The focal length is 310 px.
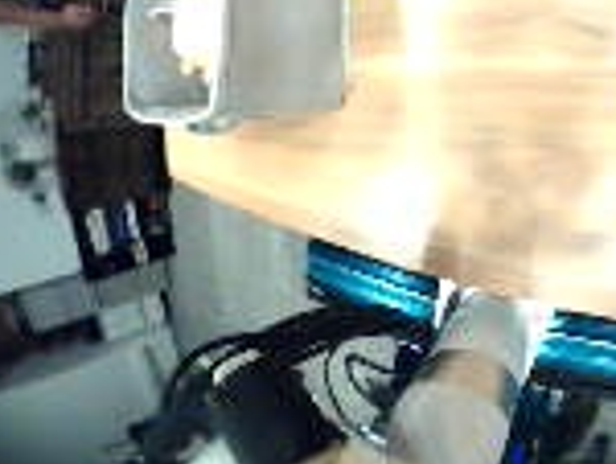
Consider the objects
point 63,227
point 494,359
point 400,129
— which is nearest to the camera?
point 494,359

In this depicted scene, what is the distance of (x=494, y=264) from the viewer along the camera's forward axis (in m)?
0.263

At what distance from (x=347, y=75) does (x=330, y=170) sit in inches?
4.35

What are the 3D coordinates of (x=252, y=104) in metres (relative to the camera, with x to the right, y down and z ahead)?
(-0.045, -0.097, 0.225)

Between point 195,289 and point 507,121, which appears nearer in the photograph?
point 507,121

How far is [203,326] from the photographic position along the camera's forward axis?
2846 millimetres

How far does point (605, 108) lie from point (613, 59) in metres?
0.039

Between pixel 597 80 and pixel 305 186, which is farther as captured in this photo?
pixel 305 186

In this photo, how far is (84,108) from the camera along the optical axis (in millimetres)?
1717

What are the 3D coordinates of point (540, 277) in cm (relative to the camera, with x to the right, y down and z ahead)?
(20.3, 5.4, 23.8)

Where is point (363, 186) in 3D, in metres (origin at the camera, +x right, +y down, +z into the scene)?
(0.060, -0.047, 0.330)

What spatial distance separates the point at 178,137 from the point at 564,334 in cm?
69.1

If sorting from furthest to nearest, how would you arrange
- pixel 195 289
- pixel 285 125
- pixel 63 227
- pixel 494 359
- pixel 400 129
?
pixel 195 289 → pixel 63 227 → pixel 285 125 → pixel 400 129 → pixel 494 359

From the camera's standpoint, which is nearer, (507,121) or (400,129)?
(507,121)

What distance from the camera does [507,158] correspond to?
223mm

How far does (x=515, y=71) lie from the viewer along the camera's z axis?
19.1cm

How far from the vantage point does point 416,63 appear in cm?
24.2

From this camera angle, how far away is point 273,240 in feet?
5.663

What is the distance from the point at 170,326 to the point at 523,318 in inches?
144.42

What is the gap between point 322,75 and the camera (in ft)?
0.871

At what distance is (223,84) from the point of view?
19.5cm

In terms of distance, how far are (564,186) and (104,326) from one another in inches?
138.83

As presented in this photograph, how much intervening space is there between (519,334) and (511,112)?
0.217 m
